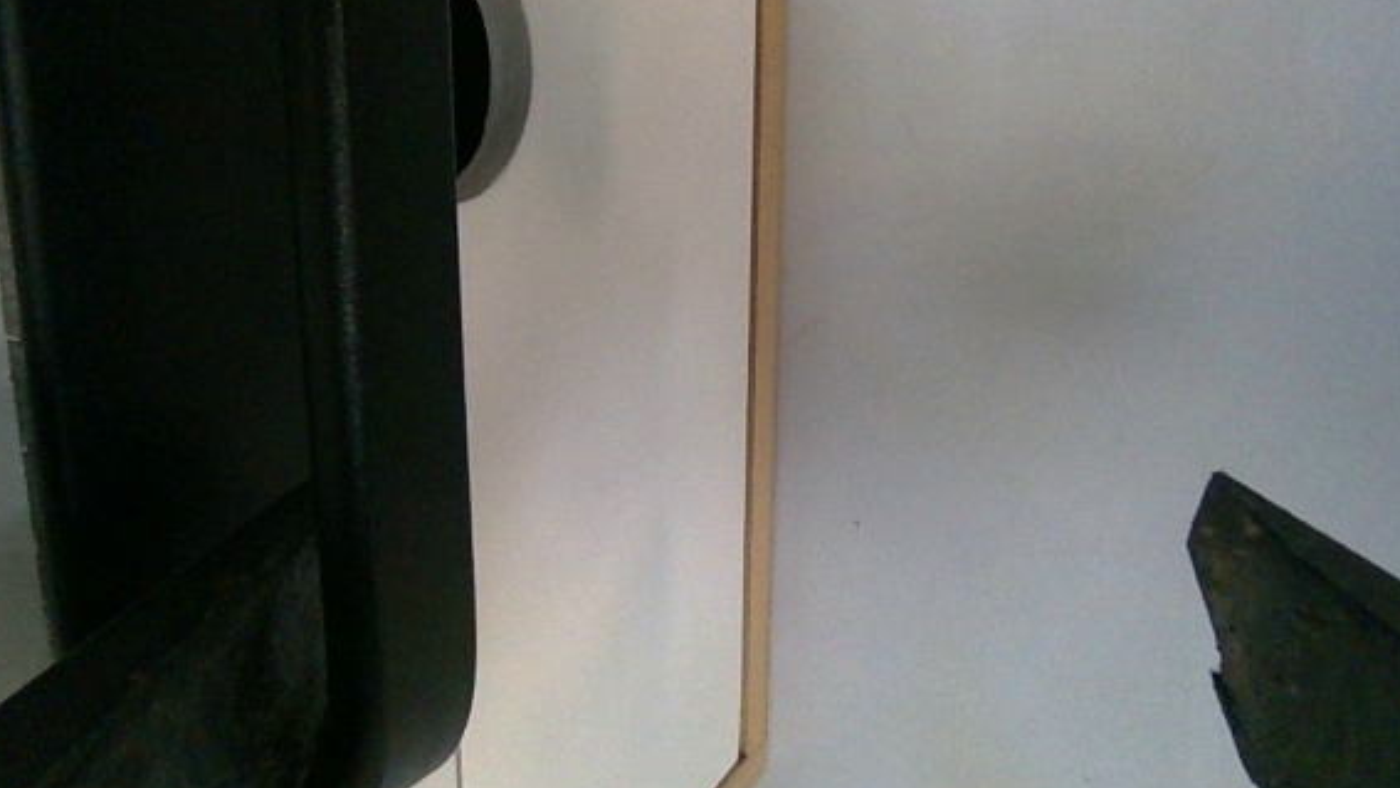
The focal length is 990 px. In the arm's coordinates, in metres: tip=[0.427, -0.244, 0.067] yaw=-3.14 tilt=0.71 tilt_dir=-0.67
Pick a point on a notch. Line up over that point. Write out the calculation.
Notch: at (492, 65)
Going straight down, the gripper lands at: (1057, 378)
Offset right in the image ≈ -0.059 m
Offset up in the image ≈ 0.052 m
Image right, in the arm's axes = (cos(yaw), sin(yaw)) = (cos(-3.14), sin(-3.14)) = (-1.000, -0.002)
Image up, in the arm's axes = (-sin(yaw), cos(yaw)) = (0.002, -1.000)
Move = offset right × image right + offset up × image up = -0.059 × (-1.000, -0.002) + 0.052 × (0.002, -1.000) = (0.059, -0.052) m
New position = tip + move = (0.427, -0.244) + (0.059, -0.052) = (0.486, -0.296) m
Distance to move = √(0.059² + (-0.052)²) = 0.079 m
Lined up before moving (within 0.02 m)? 0.079 ≥ 0.02, so no
